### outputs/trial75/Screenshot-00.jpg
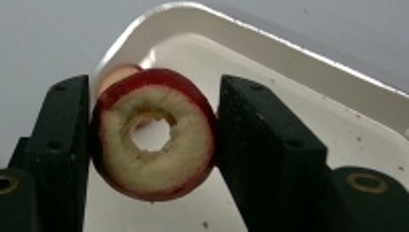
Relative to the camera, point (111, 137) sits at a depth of 8.3 centimetres.
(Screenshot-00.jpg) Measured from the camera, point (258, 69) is 20.6 centimetres away.
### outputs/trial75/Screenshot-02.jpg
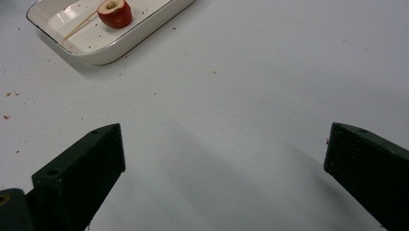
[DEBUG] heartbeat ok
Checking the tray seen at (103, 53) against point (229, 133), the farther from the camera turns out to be the tray seen at (103, 53).
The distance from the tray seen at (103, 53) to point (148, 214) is 12.7 centimetres.
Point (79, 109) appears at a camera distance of 15.7 centimetres.
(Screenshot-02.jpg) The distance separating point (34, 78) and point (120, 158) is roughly 16.2 centimetres.
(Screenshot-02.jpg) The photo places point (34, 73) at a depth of 19.1 centimetres.
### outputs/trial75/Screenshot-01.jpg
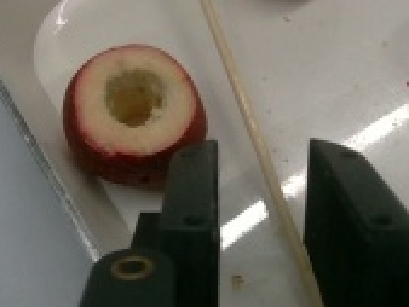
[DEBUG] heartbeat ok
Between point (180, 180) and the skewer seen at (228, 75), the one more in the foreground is point (180, 180).
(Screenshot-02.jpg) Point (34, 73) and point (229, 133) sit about 19.0 centimetres from each other.
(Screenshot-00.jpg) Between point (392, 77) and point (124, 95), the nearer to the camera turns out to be point (124, 95).
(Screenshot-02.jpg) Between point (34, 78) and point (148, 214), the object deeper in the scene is point (34, 78).
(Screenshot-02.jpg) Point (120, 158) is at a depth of 8.8 centimetres.
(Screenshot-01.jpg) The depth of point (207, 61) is 13.4 centimetres.
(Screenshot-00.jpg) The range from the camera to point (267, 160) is 7.9 centimetres.
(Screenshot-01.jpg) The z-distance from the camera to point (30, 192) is 12.4 centimetres.
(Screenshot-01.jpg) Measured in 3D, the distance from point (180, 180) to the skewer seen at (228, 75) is 5.6 centimetres.
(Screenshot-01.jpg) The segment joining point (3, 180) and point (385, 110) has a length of 9.4 centimetres.
